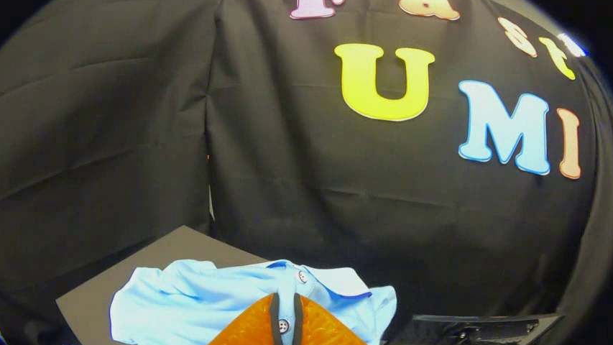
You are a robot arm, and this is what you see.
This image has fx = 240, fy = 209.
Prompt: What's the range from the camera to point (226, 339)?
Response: Looks like 72 mm.

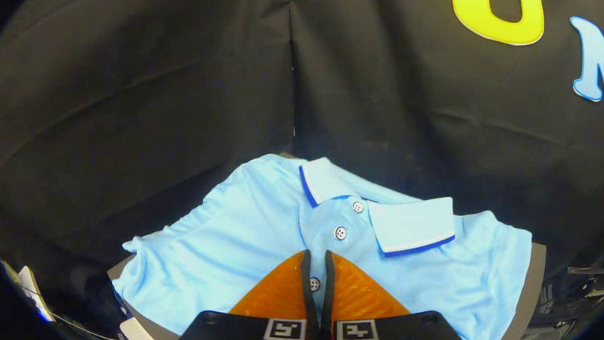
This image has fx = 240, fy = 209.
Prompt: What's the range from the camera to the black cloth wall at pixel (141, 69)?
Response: Looks like 432 mm.

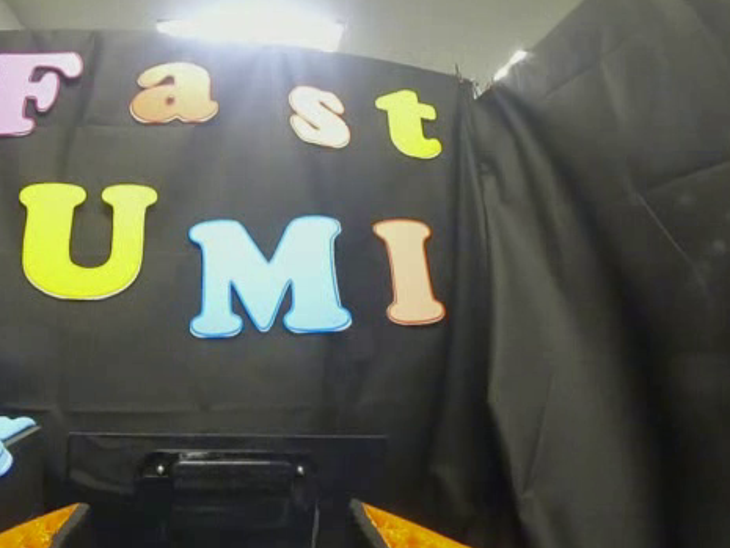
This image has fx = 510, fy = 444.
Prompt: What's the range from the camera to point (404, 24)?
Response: Looks like 2643 mm.

